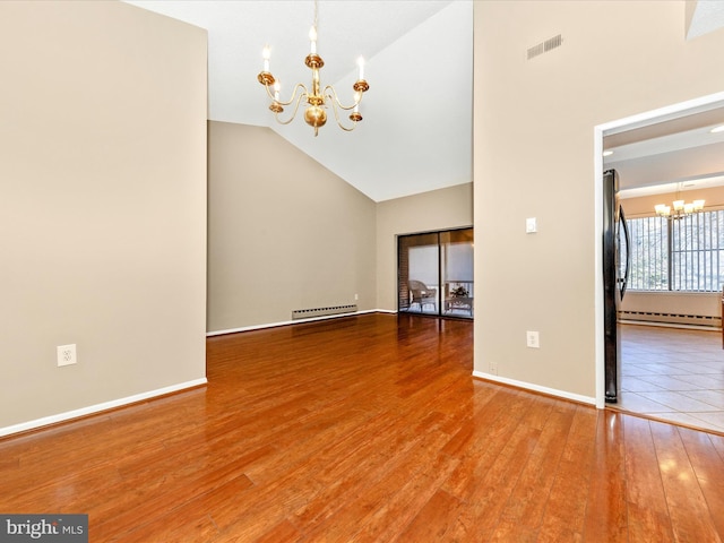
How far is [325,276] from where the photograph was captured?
596cm

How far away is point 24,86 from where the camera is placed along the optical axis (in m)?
1.88

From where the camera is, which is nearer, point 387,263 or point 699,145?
point 699,145

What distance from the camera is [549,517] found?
117cm

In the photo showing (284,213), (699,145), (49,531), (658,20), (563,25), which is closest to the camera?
(49,531)

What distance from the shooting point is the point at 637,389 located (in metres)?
2.42

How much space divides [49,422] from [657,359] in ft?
18.2

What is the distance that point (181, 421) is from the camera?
6.46ft

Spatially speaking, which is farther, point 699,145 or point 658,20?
point 699,145

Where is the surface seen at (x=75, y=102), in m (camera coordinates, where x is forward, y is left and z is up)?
(2.05, 2.00, 1.18)

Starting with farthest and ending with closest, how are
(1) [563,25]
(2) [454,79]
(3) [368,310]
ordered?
(3) [368,310] → (2) [454,79] → (1) [563,25]

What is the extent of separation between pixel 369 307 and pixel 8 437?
5.55 metres

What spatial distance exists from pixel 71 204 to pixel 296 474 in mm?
2308

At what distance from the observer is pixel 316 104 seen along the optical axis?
2318mm

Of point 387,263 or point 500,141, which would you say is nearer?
point 500,141

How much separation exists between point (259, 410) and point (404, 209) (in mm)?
5282

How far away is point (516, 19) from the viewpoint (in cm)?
245

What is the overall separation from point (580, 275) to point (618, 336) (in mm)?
576

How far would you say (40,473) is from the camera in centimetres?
145

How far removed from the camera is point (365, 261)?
6.73m

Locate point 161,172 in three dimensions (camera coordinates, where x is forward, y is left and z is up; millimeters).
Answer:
(2404, 1643, 810)

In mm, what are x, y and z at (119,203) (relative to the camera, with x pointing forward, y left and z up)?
(2213, 1827, 515)

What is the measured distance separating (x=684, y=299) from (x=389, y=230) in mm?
5526
